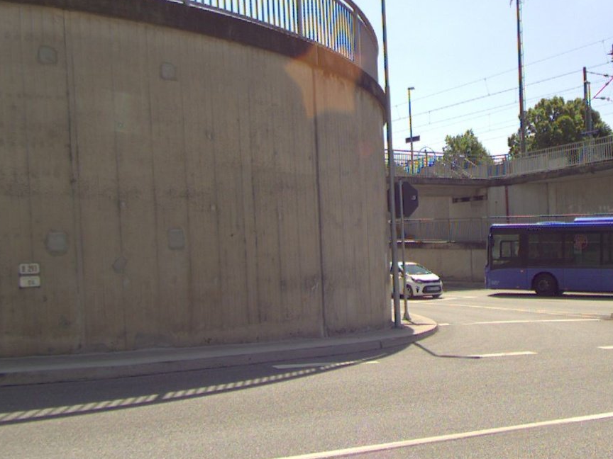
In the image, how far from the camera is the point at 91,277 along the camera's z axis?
366 inches

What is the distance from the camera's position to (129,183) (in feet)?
31.6

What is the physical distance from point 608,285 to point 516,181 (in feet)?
60.4

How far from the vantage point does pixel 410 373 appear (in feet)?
26.4

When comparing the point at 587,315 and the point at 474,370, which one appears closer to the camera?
the point at 474,370

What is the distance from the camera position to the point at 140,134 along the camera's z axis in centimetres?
976

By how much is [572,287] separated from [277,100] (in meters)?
22.1

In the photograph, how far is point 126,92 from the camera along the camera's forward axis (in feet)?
31.7

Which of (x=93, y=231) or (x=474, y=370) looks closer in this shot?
(x=474, y=370)

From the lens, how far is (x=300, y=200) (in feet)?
39.0

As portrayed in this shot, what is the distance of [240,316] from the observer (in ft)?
35.1

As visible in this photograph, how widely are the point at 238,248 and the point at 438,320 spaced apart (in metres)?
7.28

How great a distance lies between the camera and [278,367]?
8.63m

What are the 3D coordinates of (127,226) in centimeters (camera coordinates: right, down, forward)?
(-236, -3, 960)

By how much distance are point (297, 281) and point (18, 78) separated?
5076mm

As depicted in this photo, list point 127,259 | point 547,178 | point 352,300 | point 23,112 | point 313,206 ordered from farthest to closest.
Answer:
point 547,178
point 352,300
point 313,206
point 127,259
point 23,112

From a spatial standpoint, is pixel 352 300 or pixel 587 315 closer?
pixel 352 300

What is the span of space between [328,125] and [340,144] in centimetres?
61

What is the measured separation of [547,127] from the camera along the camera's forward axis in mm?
71362

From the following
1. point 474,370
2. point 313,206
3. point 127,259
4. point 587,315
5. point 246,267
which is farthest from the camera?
point 587,315

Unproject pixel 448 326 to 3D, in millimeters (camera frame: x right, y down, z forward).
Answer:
(3068, 1998, 14721)

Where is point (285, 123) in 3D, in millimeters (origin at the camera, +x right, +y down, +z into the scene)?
(-315, -1673, 11698)

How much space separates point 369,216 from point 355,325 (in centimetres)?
251
